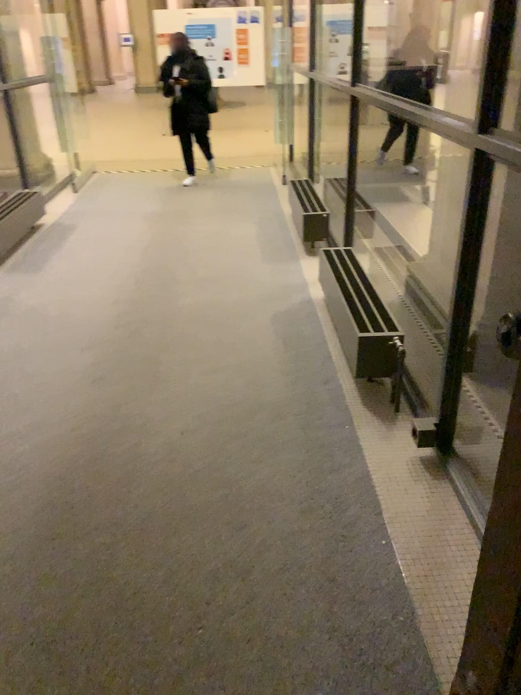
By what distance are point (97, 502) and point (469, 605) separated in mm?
1319

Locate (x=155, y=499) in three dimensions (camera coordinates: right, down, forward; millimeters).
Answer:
(-366, 557, 2014)

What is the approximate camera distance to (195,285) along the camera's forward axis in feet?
12.5

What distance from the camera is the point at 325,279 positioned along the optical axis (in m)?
3.00

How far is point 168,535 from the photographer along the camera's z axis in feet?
6.12

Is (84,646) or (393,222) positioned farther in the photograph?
(393,222)

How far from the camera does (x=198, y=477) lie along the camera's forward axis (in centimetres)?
211

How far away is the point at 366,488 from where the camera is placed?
79.9 inches

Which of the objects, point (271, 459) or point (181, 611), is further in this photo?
point (271, 459)

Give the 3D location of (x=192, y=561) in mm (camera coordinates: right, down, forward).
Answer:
(-204, 680, 1766)

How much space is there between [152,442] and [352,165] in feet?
7.38

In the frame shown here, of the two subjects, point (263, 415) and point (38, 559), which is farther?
point (263, 415)

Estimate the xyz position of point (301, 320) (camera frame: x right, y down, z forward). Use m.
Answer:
(0.24, -0.11, 3.26)

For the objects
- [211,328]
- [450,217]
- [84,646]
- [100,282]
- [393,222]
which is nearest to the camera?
[84,646]

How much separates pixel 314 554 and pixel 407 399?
95cm

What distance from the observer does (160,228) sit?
4.93 m

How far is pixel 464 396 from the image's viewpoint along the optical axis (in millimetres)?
2307

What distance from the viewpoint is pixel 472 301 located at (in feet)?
6.19

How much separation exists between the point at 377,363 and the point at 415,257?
1.26m

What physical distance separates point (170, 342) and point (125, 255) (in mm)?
1530

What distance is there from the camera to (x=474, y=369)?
2.21m

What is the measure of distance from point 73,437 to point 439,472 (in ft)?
4.72

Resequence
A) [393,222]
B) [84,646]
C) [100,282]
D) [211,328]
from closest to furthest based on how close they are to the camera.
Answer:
[84,646] → [211,328] → [100,282] → [393,222]
